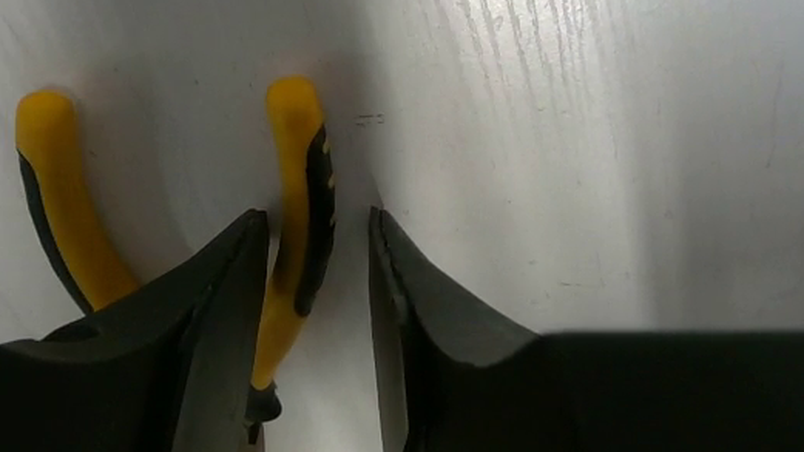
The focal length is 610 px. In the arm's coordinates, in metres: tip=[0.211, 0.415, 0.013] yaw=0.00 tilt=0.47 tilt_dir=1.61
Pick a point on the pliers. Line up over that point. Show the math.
Pliers: at (82, 255)
Spot straight below the gripper: (315, 224)
Error right in the picture ≈ -0.054 m
Error up in the picture ≈ -0.003 m
Picture right, in the arm's axes = (cos(yaw), sin(yaw)) = (cos(0.00), sin(0.00)) = (1.000, 0.000)
Picture up, in the arm's axes = (-sin(yaw), cos(yaw)) = (0.000, 1.000)
Move = error right × picture right + error up × picture up = -0.054 × (1.000, 0.000) + (-0.003) × (0.000, 1.000) = (-0.054, -0.003) m
Target = tip + move = (0.211, 0.415) + (-0.054, -0.003) = (0.157, 0.412) m
Distance to move = √((-0.054)² + (-0.003)²) = 0.054 m
Lined up to begin with (within 0.02 m)? 0.054 ≥ 0.02, so no
